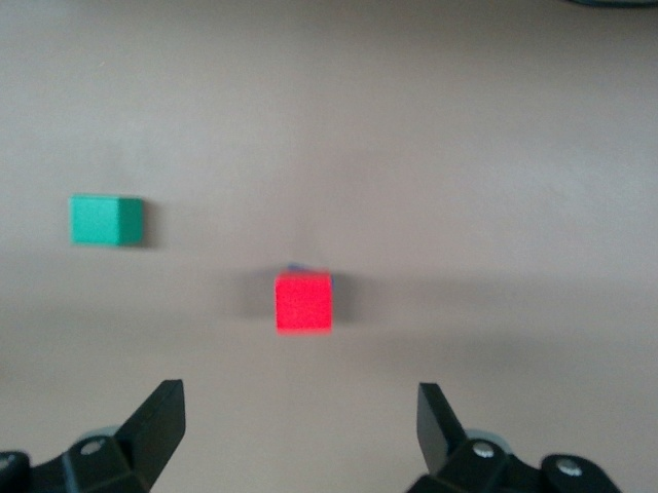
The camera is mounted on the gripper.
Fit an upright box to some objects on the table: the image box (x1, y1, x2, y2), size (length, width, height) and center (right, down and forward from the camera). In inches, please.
- green cube: [70, 195, 144, 246]; [2.1, 1.9, 1.9]; [-8.9, -1.1, 16.2] in

